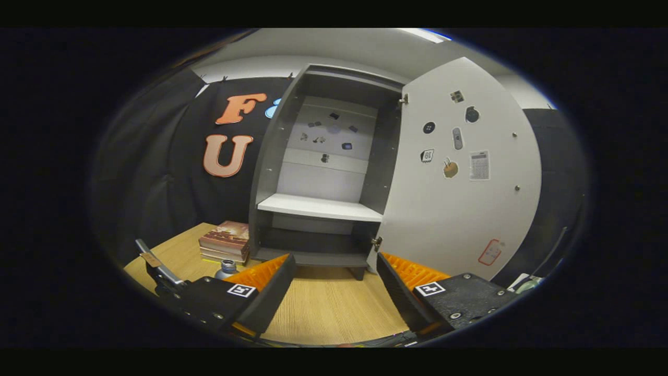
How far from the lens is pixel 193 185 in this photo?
744 mm

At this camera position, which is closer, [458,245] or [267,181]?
[458,245]

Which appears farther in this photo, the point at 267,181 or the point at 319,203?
the point at 319,203

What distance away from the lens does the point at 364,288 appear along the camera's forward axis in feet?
1.802

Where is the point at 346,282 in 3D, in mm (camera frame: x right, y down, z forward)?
(47, 416, 584)

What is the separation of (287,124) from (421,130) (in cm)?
44.1

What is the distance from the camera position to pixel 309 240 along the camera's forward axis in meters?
0.725

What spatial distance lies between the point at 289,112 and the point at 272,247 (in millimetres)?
571

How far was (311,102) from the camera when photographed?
68.3cm

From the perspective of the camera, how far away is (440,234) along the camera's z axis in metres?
0.253

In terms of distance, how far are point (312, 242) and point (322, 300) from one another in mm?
315

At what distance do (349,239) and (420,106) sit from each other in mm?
714

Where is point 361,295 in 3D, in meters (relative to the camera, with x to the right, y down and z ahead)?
(0.102, 0.439, 0.501)

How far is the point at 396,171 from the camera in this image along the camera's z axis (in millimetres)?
459

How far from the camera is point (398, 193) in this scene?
1.401ft

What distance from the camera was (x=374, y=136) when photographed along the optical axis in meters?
0.724

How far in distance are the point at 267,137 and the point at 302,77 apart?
276 millimetres

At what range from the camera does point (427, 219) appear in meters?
0.297

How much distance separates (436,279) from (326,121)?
77.2 centimetres

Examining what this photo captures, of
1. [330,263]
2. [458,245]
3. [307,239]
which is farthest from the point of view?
[307,239]

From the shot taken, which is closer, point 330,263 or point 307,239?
point 330,263

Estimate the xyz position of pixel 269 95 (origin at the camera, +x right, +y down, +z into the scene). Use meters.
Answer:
(-0.405, -0.684, 0.808)

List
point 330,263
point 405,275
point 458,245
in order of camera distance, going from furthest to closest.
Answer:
point 330,263 → point 458,245 → point 405,275
